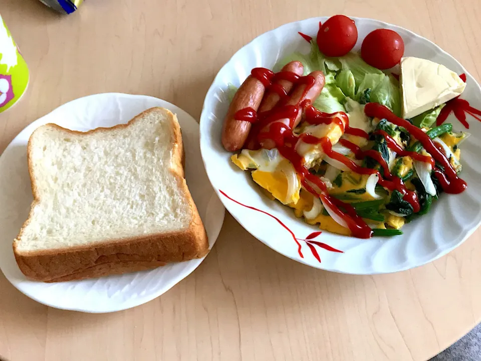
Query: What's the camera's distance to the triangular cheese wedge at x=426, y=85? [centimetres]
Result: It's about 38.7 centimetres away.
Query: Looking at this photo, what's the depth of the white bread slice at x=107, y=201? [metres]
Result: It's roughly 0.373 metres from the lens.
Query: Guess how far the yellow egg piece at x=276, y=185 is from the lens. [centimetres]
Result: About 36.5 centimetres from the camera.
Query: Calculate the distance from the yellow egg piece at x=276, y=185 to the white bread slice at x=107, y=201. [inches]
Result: Approximately 4.5 inches.
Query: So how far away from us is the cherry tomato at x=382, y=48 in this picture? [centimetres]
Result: Roughly 39.8 centimetres from the viewpoint.
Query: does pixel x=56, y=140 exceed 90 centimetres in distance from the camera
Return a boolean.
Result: false
